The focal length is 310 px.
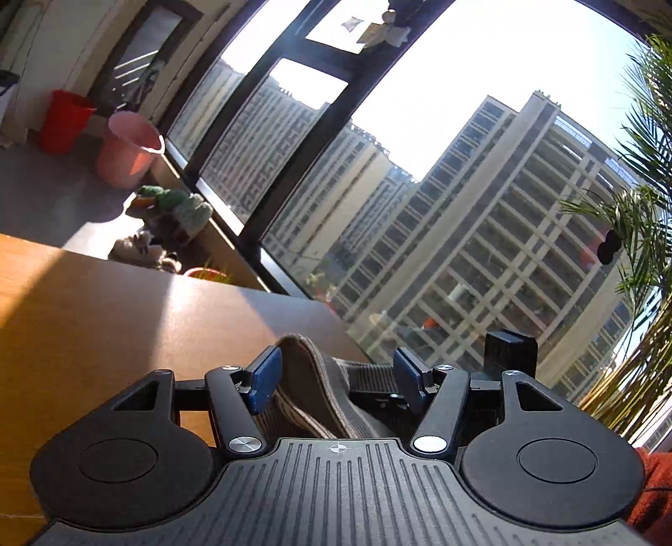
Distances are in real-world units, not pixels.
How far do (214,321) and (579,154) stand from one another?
1.272 m

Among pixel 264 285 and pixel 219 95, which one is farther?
pixel 219 95

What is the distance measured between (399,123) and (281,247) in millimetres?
747

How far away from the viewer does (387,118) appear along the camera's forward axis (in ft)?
3.886

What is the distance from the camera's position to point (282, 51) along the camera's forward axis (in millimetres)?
1410

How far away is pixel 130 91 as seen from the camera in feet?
4.888

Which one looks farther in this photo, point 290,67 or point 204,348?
point 290,67

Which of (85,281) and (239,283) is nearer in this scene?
(85,281)

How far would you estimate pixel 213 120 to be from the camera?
5.373 ft

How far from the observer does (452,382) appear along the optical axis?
0.088 metres

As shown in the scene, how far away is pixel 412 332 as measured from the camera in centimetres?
113.6

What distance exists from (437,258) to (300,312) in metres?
0.764

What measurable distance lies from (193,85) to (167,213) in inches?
43.47

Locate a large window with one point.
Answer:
[420,210]

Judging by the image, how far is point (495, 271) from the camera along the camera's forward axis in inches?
39.66

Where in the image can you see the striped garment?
(311, 378)

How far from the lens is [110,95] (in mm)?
1396

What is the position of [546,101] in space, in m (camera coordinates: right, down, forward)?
(0.828, -0.683, 0.879)

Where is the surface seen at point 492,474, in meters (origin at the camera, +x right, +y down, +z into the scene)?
(0.030, 0.039, 0.045)
